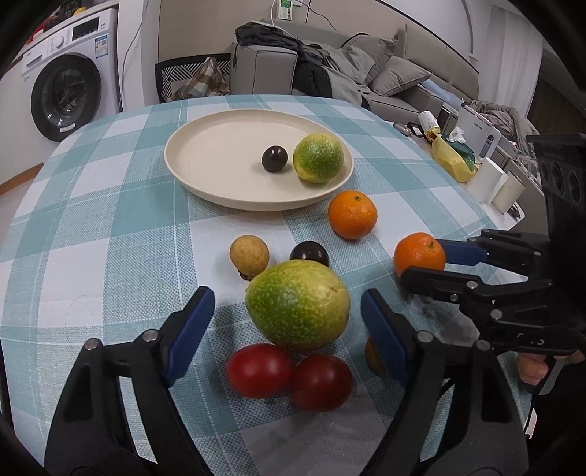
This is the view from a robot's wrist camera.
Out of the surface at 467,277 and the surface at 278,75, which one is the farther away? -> the surface at 278,75
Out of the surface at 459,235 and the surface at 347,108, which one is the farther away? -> the surface at 347,108
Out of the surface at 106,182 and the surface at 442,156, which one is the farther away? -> the surface at 442,156
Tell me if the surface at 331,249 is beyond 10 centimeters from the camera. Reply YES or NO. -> YES
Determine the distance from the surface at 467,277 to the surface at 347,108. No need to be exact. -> 58 centimeters
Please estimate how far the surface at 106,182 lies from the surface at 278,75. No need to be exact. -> 118 centimeters
